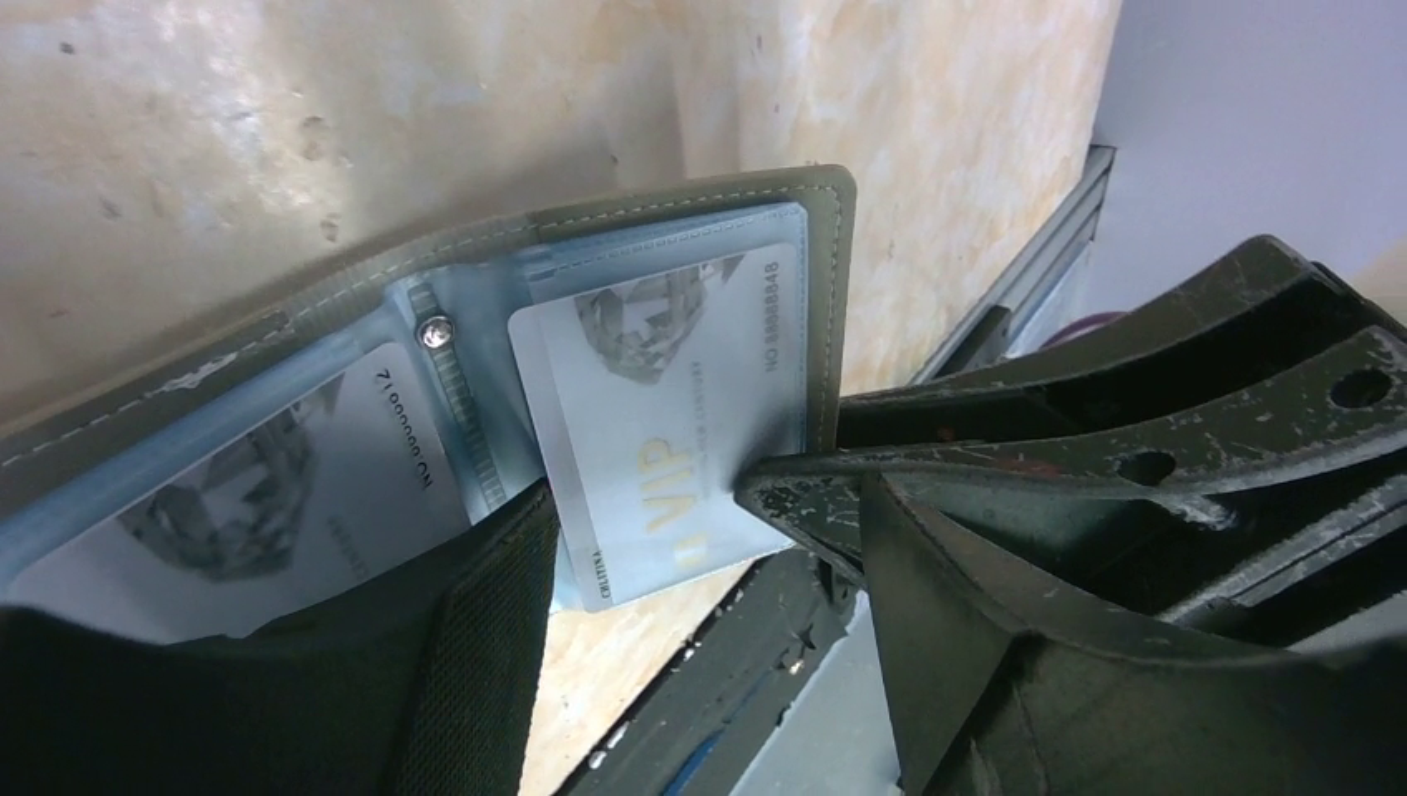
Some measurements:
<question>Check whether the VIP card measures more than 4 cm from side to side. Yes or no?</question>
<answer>Yes.</answer>
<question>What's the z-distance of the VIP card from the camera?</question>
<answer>14.4 cm.</answer>
